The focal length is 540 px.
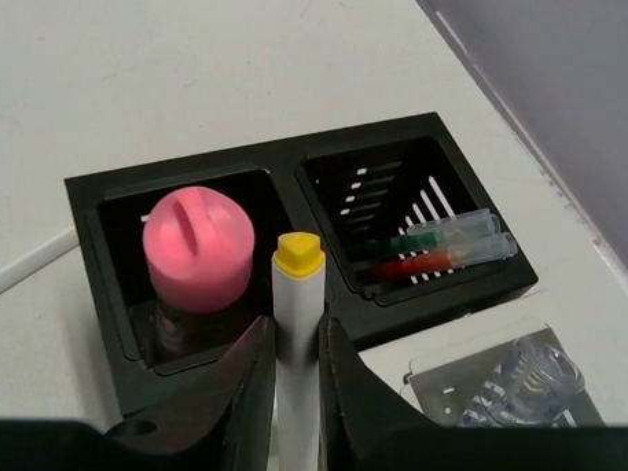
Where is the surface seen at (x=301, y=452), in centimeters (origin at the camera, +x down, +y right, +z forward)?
(6.6, -0.4, 15.8)

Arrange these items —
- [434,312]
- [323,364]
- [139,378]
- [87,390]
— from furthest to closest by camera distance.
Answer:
[87,390]
[434,312]
[139,378]
[323,364]

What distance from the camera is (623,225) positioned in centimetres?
45.2

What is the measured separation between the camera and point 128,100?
422mm

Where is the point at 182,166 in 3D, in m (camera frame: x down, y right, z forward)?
(-0.030, -0.059, 0.243)

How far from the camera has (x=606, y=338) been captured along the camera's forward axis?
15.52 inches

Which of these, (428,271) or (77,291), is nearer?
(428,271)

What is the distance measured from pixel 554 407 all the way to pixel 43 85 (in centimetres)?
40.7

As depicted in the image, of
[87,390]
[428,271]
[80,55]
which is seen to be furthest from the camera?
[80,55]

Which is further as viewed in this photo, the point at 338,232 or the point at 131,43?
the point at 131,43

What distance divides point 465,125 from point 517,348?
0.299 metres

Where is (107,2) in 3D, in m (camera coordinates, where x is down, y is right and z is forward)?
(-0.200, -0.177, 0.475)

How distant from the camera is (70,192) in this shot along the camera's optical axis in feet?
0.739

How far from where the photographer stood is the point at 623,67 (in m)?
0.418

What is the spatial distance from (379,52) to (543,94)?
0.154 m

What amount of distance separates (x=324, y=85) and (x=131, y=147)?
6.82 inches

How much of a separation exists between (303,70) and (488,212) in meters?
0.279

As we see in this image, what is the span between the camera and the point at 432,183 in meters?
0.292

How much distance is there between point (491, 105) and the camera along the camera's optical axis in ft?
1.651

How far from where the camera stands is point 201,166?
245 millimetres

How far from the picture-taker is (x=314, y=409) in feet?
0.504

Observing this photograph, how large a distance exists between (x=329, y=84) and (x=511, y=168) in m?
0.174

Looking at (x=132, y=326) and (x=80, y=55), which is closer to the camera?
(x=132, y=326)
